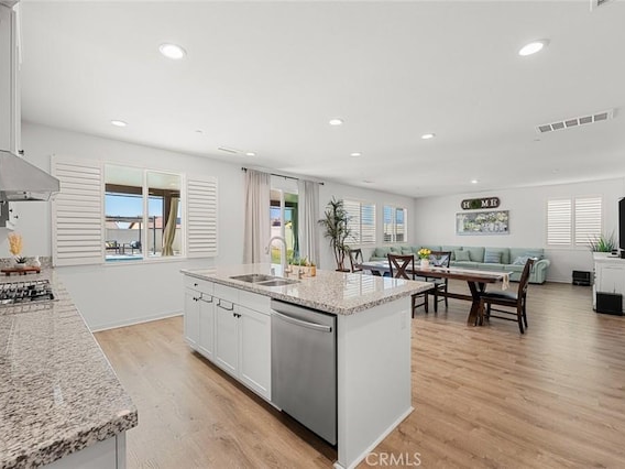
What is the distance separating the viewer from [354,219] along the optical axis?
8345mm

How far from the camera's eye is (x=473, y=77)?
258cm

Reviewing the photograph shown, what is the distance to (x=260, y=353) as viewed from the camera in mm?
2336

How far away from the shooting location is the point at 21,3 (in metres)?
1.74

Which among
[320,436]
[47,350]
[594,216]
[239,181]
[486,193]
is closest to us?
[47,350]

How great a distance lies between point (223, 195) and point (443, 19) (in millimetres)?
4271

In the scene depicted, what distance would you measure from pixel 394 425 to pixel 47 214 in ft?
14.3

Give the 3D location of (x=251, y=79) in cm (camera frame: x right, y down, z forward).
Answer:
(-51, -129, 258)

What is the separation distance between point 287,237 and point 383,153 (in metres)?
2.81

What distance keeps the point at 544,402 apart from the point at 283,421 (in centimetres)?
200

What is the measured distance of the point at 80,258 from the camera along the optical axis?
3.87 meters

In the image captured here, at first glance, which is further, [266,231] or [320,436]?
[266,231]

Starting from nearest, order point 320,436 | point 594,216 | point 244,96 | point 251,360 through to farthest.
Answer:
point 320,436
point 251,360
point 244,96
point 594,216

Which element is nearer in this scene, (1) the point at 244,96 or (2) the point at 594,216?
(1) the point at 244,96

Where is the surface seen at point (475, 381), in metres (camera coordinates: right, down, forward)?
(1.43, 1.28, 2.75)

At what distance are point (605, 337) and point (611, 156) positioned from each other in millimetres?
3206

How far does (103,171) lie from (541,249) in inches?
389

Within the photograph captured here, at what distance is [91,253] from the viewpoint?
3.95 meters

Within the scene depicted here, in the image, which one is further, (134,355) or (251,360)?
(134,355)

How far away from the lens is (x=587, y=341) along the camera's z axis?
374 cm

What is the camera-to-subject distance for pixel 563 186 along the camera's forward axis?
816cm

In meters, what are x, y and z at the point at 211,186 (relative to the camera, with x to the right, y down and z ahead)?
(-1.70, -0.81, 5.18)

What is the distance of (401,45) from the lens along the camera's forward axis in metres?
2.14
